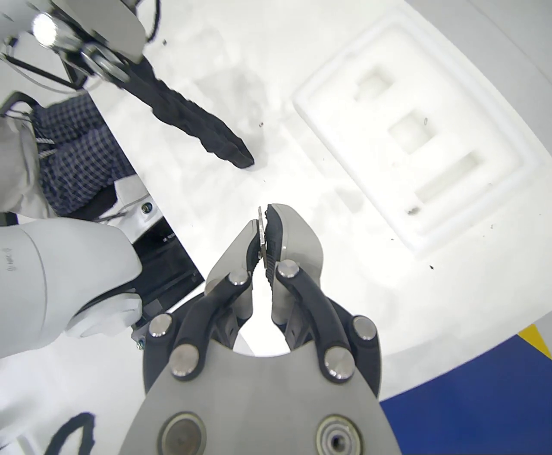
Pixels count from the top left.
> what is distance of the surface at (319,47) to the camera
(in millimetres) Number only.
340
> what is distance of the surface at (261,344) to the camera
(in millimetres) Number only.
401
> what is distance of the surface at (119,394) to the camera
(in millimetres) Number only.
1373
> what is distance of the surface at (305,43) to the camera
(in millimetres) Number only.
347
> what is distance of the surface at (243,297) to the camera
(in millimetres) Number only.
83
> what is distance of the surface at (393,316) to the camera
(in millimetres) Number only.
327
